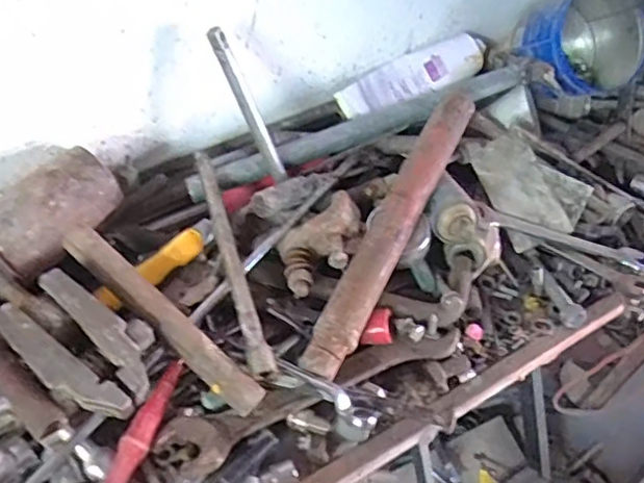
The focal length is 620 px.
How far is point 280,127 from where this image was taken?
2.298ft

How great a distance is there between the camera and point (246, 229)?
2.112 ft

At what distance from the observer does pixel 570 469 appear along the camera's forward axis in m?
1.54

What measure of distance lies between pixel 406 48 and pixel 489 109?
13.1 centimetres

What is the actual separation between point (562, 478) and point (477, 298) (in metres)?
1.10

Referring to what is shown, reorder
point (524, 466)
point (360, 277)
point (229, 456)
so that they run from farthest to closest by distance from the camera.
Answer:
point (524, 466)
point (360, 277)
point (229, 456)

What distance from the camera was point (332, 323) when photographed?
56.3cm

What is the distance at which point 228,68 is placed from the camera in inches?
22.88

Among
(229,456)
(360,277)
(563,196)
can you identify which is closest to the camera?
(229,456)

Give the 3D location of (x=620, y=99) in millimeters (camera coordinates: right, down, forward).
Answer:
(394, -187, 822)

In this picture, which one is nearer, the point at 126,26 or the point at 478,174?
the point at 126,26

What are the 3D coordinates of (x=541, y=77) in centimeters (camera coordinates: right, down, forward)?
(26.2, -19.6, 74.5)

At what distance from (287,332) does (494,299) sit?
0.773 feet

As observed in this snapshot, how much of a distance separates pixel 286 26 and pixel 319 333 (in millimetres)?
317

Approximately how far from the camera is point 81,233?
550 millimetres

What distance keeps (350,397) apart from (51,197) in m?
0.31

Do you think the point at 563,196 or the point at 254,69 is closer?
the point at 254,69

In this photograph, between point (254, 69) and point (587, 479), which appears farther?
point (587, 479)

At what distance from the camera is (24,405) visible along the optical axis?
0.46 metres

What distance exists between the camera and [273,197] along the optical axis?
61.1 cm

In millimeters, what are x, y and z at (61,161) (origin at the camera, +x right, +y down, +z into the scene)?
(-229, -70, 550)

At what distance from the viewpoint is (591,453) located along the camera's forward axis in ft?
5.00

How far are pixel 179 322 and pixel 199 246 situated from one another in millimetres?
92
